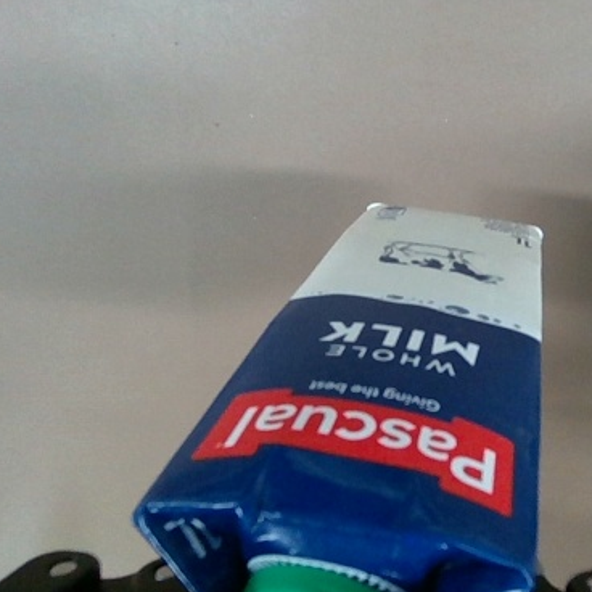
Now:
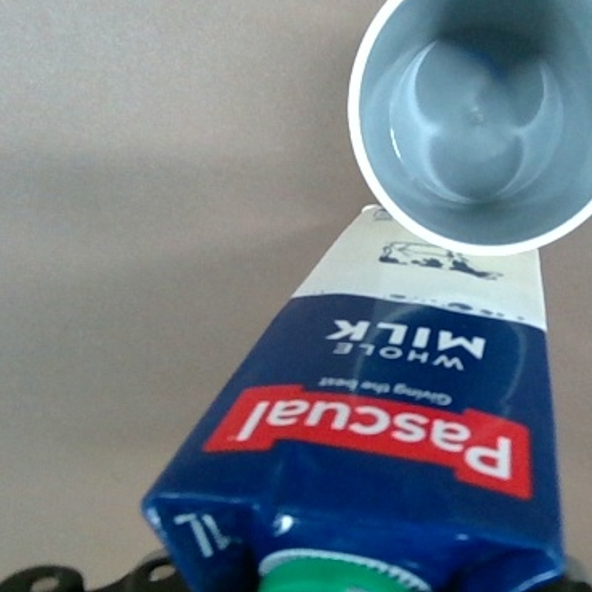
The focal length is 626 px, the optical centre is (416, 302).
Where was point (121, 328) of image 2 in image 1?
hidden
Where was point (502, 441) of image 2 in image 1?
moved
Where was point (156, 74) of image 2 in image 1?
[583, 88]
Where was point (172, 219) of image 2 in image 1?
[575, 182]
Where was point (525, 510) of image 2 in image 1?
on the gripper
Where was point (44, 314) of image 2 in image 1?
hidden
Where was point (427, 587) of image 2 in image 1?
moved
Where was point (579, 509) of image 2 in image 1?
out of view
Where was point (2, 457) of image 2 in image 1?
hidden
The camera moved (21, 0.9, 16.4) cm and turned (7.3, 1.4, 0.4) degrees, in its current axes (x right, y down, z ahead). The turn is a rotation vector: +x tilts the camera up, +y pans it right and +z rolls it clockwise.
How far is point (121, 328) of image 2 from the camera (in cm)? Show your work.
In image 1: hidden, so can't triangulate
Depth by eye ≈ 29.6 cm
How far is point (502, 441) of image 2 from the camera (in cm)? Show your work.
In image 1: it moved, so can't triangulate
Depth by eye ≈ 11.3 cm
